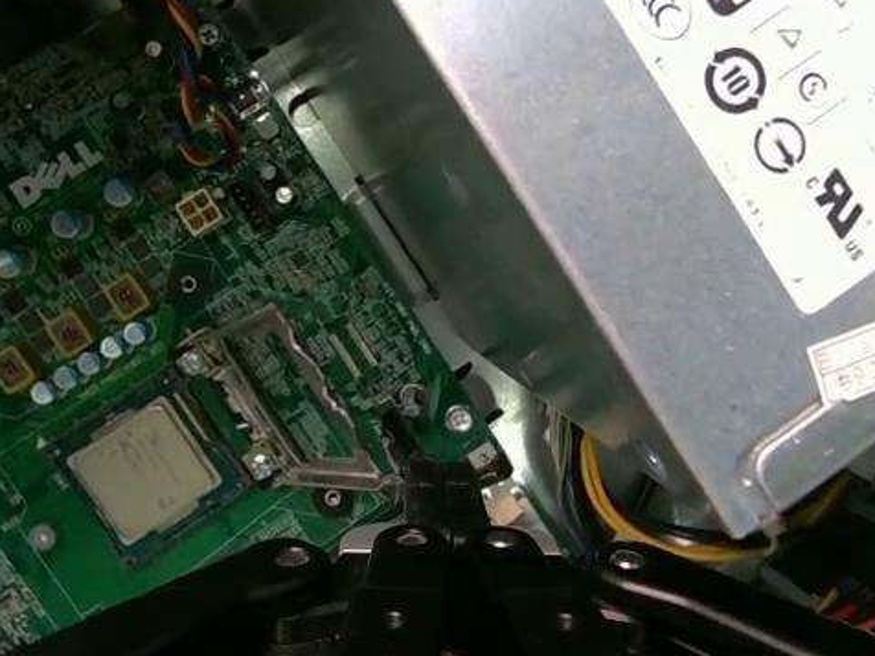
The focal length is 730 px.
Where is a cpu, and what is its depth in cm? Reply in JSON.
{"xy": [144, 469], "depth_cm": 20.3}
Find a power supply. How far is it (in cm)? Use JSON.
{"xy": [649, 138], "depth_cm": 7.4}
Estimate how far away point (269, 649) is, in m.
0.10
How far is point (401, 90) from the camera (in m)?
0.10
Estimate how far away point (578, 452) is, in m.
0.21
